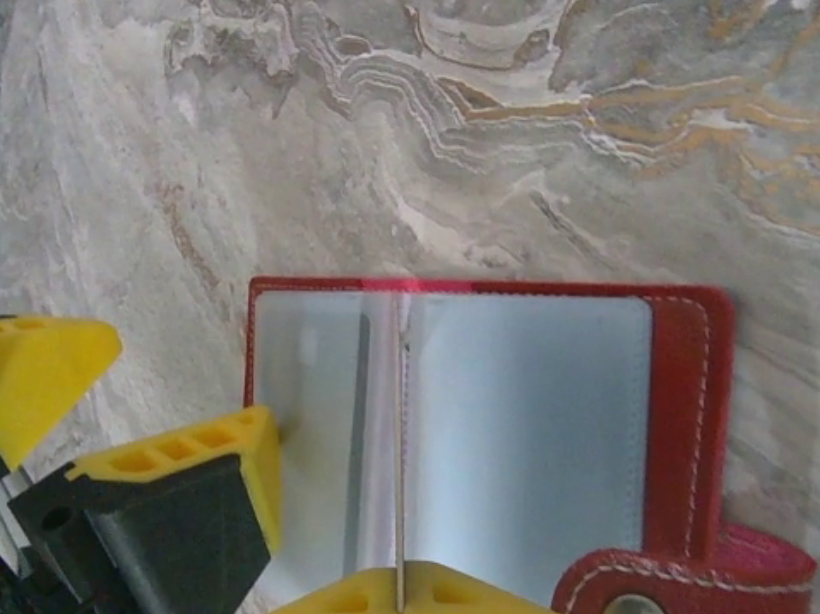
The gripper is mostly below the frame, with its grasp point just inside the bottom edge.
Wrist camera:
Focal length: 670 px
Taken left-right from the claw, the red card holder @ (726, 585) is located 4.9 cm to the right.
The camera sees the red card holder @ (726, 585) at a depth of 10.0 cm.
